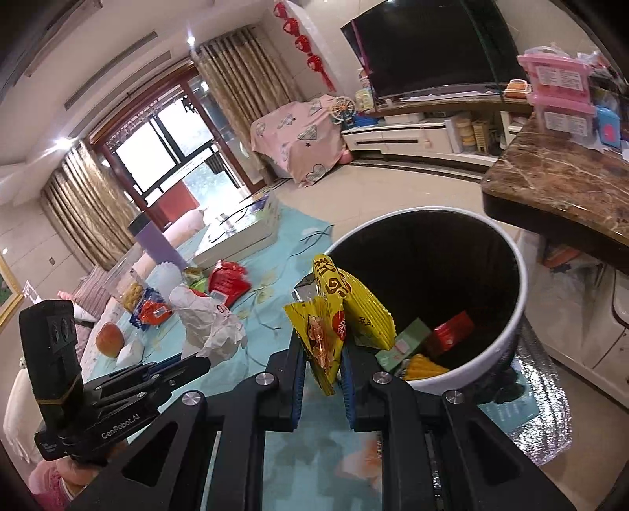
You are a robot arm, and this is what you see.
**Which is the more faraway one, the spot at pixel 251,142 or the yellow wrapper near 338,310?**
I'd go with the spot at pixel 251,142.

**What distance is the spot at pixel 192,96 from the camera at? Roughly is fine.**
About 7 ft from the camera.

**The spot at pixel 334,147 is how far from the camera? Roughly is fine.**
Around 6 ft.

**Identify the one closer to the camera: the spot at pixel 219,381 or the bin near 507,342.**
The bin near 507,342 is the nearer one.

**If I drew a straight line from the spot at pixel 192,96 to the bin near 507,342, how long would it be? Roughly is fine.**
Roughly 11 ft.

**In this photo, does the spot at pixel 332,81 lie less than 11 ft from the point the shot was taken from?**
yes

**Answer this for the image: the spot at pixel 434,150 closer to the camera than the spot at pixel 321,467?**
no

